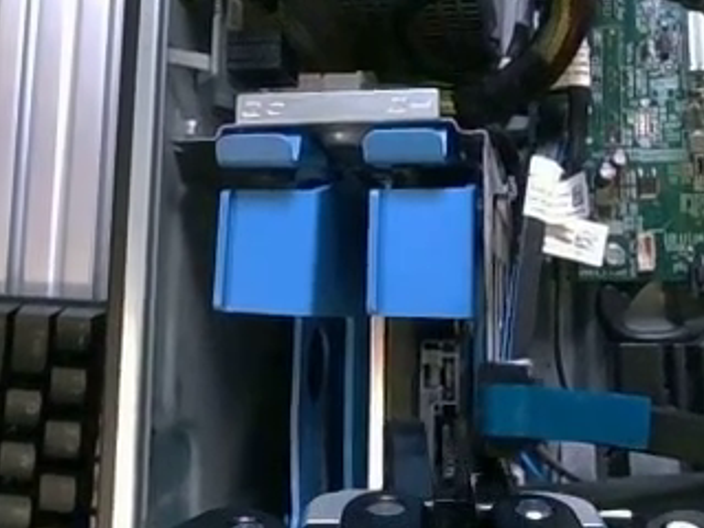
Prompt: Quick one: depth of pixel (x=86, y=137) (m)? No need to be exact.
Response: 0.37 metres

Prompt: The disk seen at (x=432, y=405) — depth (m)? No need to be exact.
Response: 0.18 metres

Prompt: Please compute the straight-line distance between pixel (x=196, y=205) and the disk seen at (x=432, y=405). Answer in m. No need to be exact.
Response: 0.07 metres

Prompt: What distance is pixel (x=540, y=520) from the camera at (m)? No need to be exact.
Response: 0.11 metres

